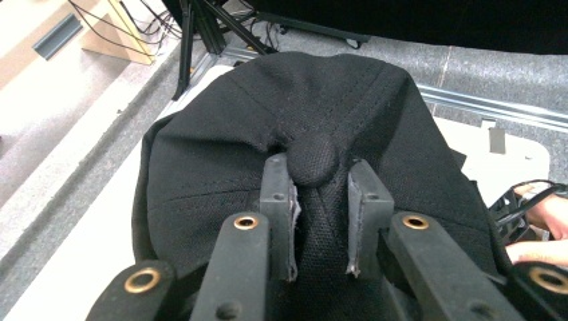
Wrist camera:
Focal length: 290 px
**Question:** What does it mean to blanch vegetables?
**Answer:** Boil them briefly, then cool them in ice water

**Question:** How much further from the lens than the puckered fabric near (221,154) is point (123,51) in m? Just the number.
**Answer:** 1.458

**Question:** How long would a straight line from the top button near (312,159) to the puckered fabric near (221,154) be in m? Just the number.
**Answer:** 0.046

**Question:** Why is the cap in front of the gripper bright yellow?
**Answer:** The cap isn't yellow; it is black.

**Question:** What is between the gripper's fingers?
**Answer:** A black cap, near its top button

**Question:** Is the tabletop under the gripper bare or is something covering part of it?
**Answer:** Part of the white surface is covered by a dark cloth item.

